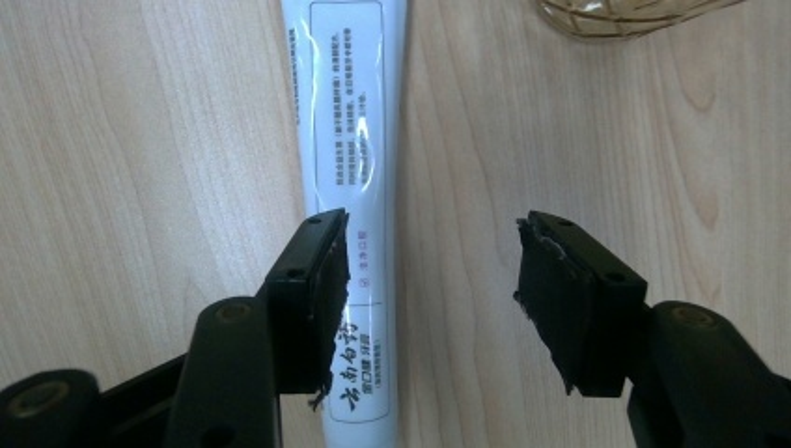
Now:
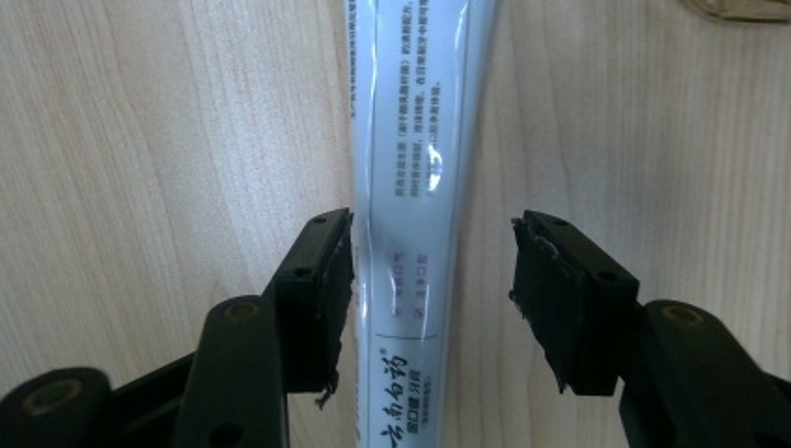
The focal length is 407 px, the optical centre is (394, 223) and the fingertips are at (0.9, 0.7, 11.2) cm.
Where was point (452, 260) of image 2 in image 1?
[390, 237]
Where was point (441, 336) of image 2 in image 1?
[385, 304]
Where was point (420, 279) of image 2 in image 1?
[362, 252]
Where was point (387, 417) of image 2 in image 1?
[344, 380]
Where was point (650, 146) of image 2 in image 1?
[546, 138]
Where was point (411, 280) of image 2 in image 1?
[354, 254]
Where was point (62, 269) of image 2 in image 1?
[47, 278]
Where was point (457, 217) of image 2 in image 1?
[390, 202]
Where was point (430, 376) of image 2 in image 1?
[378, 339]
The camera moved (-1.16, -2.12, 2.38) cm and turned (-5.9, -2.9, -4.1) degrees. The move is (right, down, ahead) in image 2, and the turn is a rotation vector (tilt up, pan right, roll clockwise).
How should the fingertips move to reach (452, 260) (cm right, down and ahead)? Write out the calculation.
In image 1: (390, 237)
Lens distortion: small
Without the rotation = (390, 237) rotated by (5.9, 2.9, 4.1) degrees = (411, 195)
Shift in y = 195 − 260 = -65 px
Pixels from centre = 195 − 223 = -28 px
Depth = (focal length × move down − pixels from centre × move ahead) ÷ shift = (407 × (-2.12) − (-28) × 2.38) ÷ (-65) = (-862.84 − (-66.64)) ÷ (-65) = -796.2 ÷ (-65) = 12.2 cm
Right of the camera = (x − centre x) × depth ÷ focal length = (452 − 394) × 12.2 ÷ 407 = 1.7 cm
Down from the camera = (y − centre y) × depth ÷ focal length = (260 − 223) × 12.2 ÷ 407 = 1.1 cm
Offset = (right, down, depth) − fingertips = (1.7, 1.1, 12.2) − (0.9, 0.7, 11.2) = (0.8, 0.4, 1.0) cm
Would the fingertips close on that exact spot? maybe
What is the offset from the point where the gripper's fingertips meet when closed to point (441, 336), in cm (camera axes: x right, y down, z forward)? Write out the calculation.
In image 1: (385, 304)
Lens distortion: small
Without the rotation = (385, 304) rotated by (5.9, 2.9, 4.1) degrees = (401, 261)
Shift in y = 261 − 336 = -75 px
Pixels from centre = 261 − 223 = 38 px
Depth = (focal length × move down − pixels from centre × move ahead) ÷ shift = (407 × (-2.12) − 38 × 2.38) ÷ (-75) = (-862.84 − 90.44) ÷ (-75) = -953.28 ÷ (-75) = 12.7 cm
Right of the camera = (x − centre x) × depth ÷ focal length = (441 − 394) × 12.7 ÷ 407 = 1.5 cm
Down from the camera = (y − centre y) × depth ÷ focal length = (336 − 223) × 12.7 ÷ 407 = 3.5 cm
Offset = (right, down, depth) − fingertips = (1.5, 3.5, 12.7) − (0.9, 0.7, 11.2) = (0.6, 2.8, 1.5) cm
Would the fingertips close on that exact spot? no
